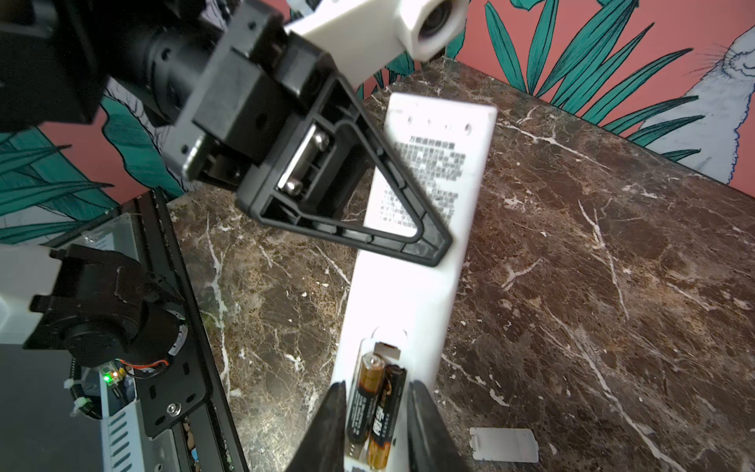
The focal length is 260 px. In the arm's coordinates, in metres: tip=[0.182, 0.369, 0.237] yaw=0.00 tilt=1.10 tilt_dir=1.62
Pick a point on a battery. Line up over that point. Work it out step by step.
Battery: pixel (386, 413)
Going straight down, the gripper lands at: (375, 401)
Error right in the image ≈ 0.004 m
Error up in the image ≈ -0.004 m
Image right, in the arm's axes = (cos(yaw), sin(yaw)) = (cos(0.00), sin(0.00)) = (1.000, 0.000)
Image up, in the arm's axes = (-sin(yaw), cos(yaw)) = (0.000, 1.000)
Move = error right × image right + error up × image up = 0.004 × (1.000, 0.000) + (-0.004) × (0.000, 1.000) = (0.004, -0.004) m
New position = tip + move = (0.182, 0.369) + (0.004, -0.004) = (0.186, 0.365) m
Length of the move = √(0.004² + (-0.004)²) = 0.006 m
Already lined up (within 0.02 m)? 0.006 < 0.02, so yes
